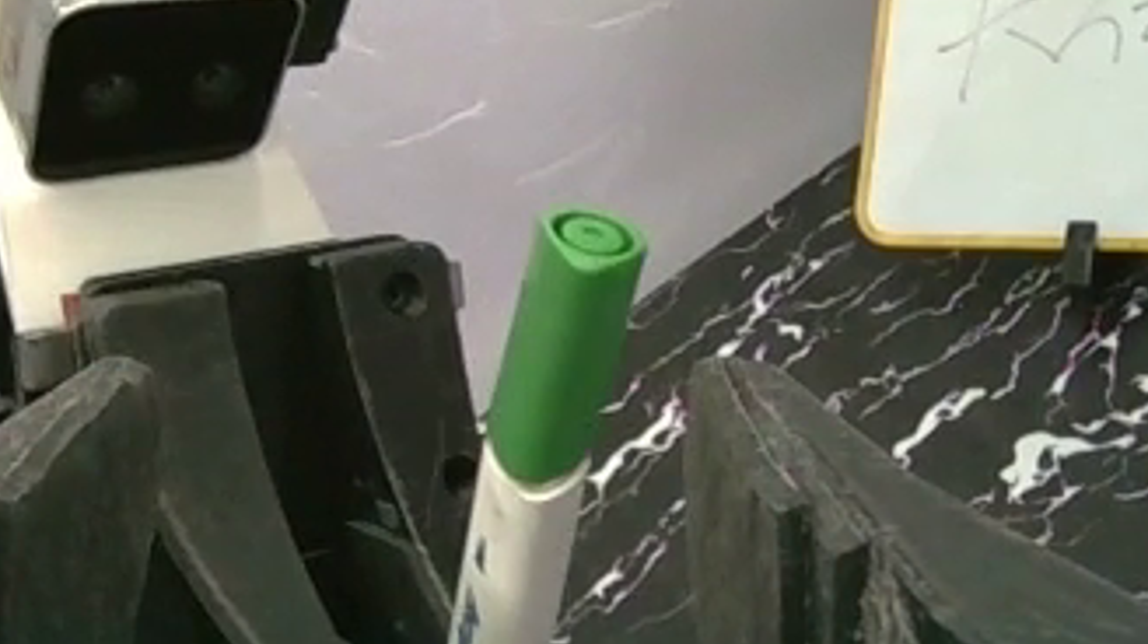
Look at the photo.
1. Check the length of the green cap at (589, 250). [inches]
1.2
